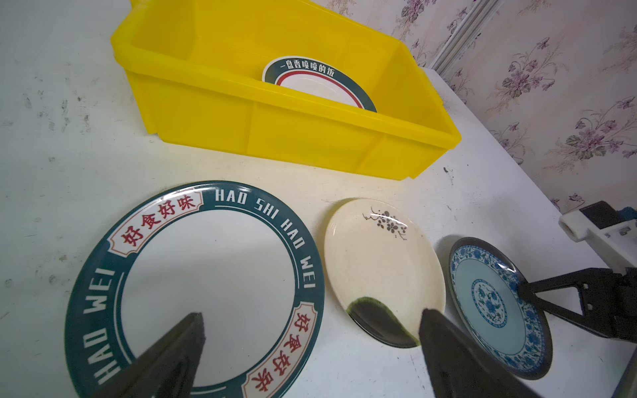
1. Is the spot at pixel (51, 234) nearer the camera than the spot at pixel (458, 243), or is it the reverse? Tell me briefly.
That's the spot at pixel (51, 234).
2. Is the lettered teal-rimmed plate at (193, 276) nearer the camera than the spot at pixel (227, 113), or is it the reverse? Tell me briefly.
That's the lettered teal-rimmed plate at (193, 276).
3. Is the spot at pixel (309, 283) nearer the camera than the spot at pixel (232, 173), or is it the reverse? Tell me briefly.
That's the spot at pixel (309, 283).
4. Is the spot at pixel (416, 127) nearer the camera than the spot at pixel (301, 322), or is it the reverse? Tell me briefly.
That's the spot at pixel (301, 322).
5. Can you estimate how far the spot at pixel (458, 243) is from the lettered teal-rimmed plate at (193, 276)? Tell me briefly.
approx 32.1 centimeters
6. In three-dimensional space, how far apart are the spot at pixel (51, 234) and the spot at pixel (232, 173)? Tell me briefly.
Somewhere around 14.7 centimeters.
